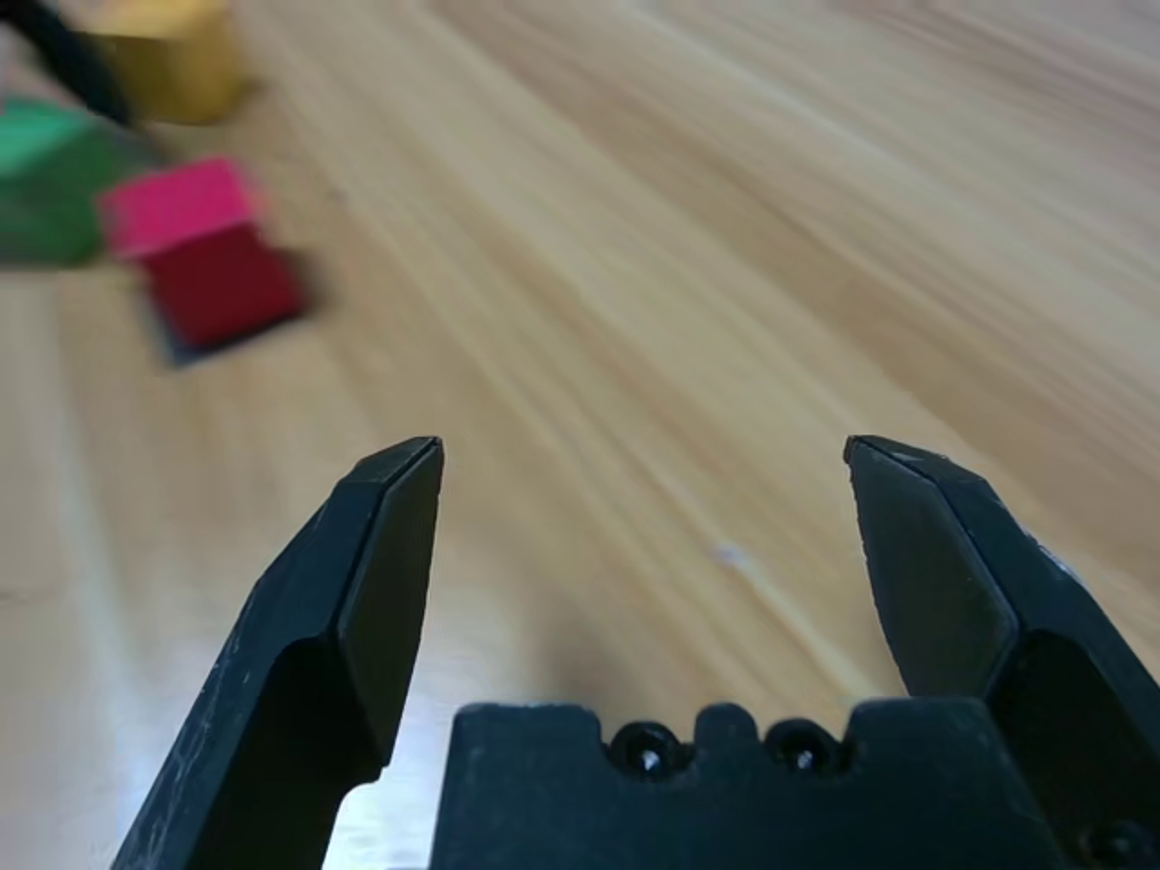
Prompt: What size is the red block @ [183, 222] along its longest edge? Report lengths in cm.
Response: 5.4

